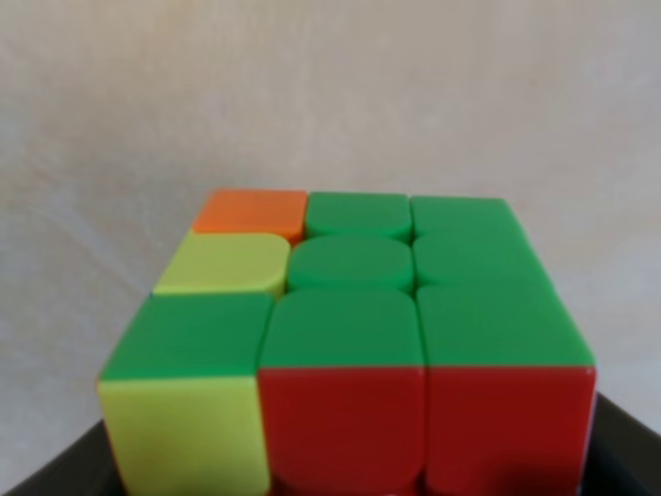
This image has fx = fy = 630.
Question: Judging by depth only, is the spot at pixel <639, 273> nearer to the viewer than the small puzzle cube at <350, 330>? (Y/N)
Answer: N

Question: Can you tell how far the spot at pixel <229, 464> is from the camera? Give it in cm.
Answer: Looks like 7.5 cm.

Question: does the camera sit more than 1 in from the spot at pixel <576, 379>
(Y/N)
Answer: Y

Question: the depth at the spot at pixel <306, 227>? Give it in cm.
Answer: 10.8 cm or so.

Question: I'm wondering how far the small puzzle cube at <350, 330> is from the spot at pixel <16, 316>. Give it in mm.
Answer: I get 196 mm.

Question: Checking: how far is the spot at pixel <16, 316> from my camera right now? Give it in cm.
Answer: 23.3 cm or so.

